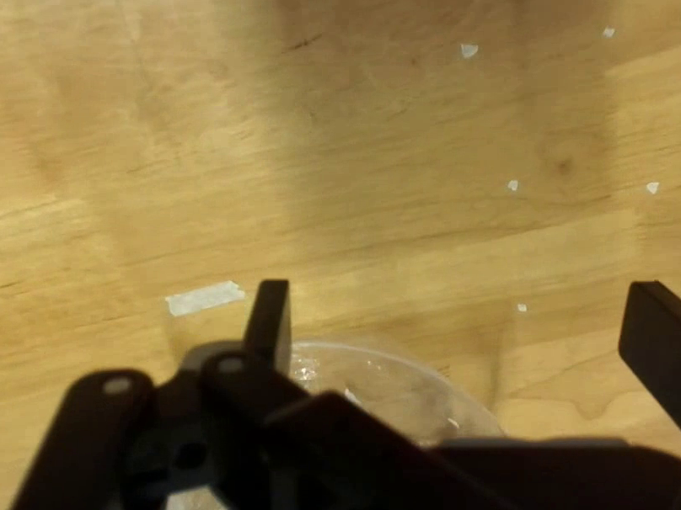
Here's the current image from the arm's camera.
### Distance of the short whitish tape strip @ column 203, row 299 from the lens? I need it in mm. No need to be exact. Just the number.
337

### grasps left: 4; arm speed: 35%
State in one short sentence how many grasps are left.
There are 4 grasps left.

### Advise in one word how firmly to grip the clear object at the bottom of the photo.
Gently

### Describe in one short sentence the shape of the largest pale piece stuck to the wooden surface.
It is a narrow rectangle with ragged ends.

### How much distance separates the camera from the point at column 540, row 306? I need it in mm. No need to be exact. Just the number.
350

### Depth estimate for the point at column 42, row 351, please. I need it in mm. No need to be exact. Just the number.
350

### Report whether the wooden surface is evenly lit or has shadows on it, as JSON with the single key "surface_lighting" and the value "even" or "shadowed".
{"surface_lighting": "shadowed"}

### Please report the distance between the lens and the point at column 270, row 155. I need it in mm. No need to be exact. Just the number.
299

